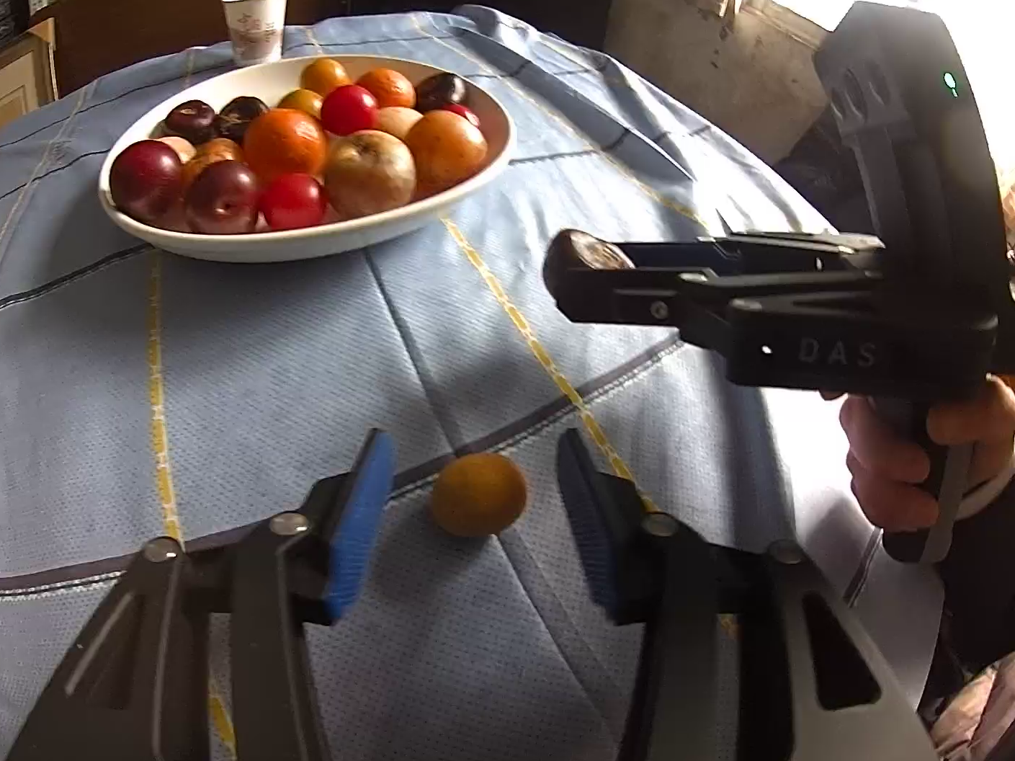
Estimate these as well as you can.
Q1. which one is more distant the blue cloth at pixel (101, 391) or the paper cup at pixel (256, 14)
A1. I think the paper cup.

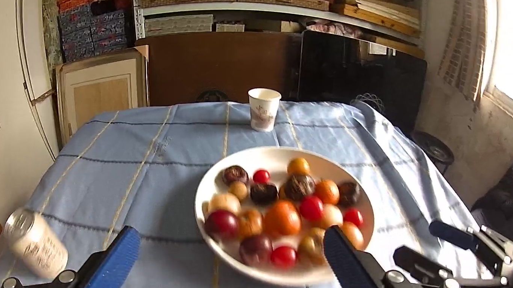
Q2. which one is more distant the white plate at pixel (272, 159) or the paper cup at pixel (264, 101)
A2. I think the paper cup.

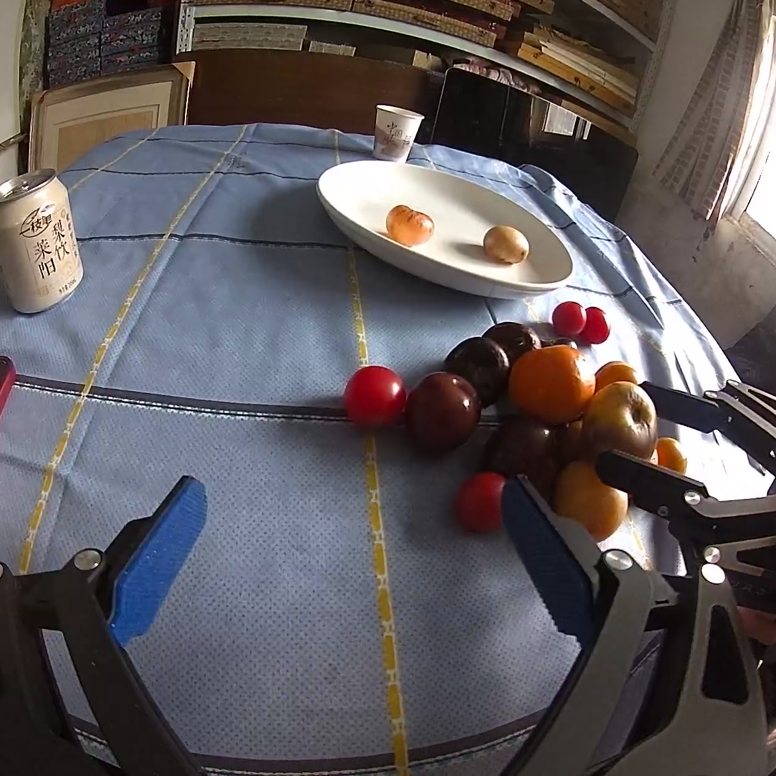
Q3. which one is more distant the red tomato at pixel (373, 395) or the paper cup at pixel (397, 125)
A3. I think the paper cup.

